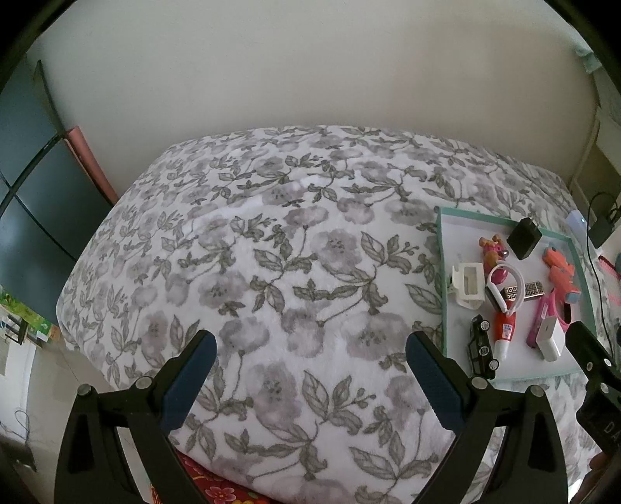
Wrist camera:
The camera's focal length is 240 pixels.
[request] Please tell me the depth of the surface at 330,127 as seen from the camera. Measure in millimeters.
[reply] Looks like 517 mm.
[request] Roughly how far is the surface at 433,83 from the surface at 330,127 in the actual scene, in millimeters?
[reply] 286 mm
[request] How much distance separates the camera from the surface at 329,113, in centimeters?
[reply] Somewhere near 52.2 cm.
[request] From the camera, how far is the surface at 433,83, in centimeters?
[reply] The surface at 433,83 sits about 37.1 cm away.
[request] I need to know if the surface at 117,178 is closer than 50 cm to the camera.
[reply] no
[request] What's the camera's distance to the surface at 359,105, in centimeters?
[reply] Its depth is about 48.2 cm.
